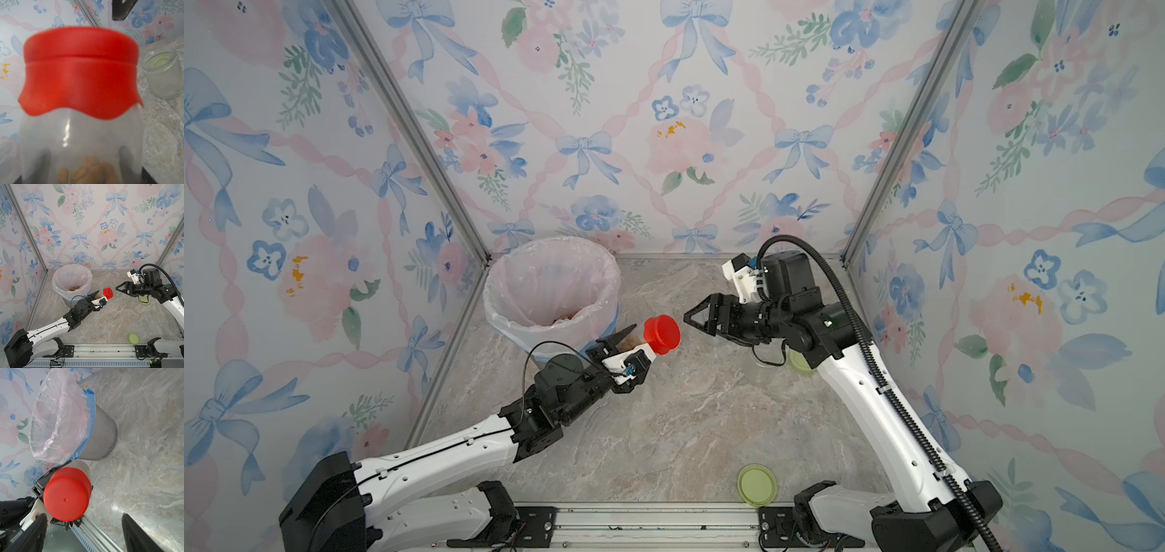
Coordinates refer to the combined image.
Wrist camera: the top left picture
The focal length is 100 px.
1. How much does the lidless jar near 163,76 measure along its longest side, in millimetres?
142 millimetres
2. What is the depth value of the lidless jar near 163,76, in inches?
10.4 inches
